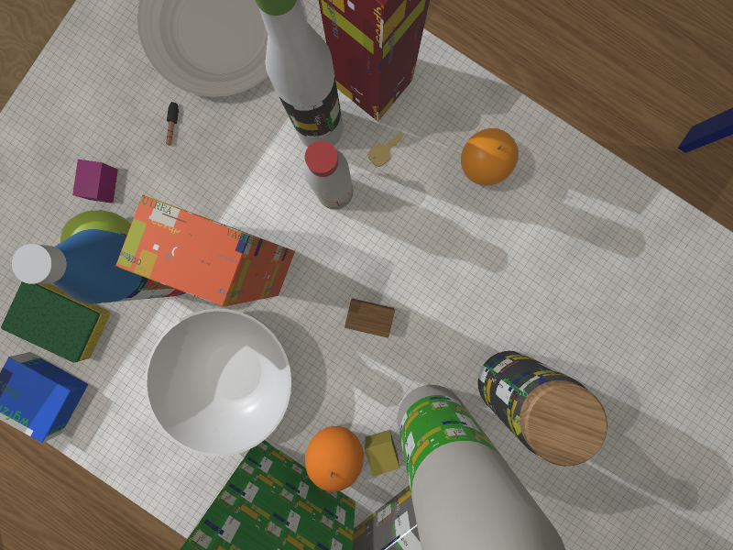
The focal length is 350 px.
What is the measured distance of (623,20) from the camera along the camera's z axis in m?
1.19

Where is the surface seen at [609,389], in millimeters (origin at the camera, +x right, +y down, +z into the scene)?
(310, 145, 449)

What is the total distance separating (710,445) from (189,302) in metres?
0.69

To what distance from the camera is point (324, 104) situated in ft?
1.14

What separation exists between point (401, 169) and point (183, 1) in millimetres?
353

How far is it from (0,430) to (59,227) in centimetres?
127.2

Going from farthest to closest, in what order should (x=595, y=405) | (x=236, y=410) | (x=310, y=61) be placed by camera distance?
1. (x=236, y=410)
2. (x=595, y=405)
3. (x=310, y=61)

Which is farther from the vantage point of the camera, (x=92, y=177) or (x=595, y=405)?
(x=92, y=177)

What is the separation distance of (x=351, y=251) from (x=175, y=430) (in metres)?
0.30

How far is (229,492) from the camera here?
1.118ft

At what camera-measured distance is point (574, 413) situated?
315mm

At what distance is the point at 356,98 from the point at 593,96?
45.20 inches

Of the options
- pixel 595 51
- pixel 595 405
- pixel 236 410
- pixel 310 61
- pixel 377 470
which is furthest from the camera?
pixel 595 51

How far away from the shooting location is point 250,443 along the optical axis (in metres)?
0.41

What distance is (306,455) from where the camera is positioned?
40.9 cm

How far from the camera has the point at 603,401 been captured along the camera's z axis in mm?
449

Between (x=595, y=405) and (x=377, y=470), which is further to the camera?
(x=377, y=470)

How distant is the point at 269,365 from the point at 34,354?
0.31 metres

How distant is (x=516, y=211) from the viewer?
45.2 cm

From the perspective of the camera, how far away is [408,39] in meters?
0.34

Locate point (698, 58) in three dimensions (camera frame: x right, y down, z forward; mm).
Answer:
(1119, -730, 1188)

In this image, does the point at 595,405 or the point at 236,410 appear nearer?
the point at 595,405

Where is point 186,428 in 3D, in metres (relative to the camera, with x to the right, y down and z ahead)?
(-0.214, 0.183, 0.419)
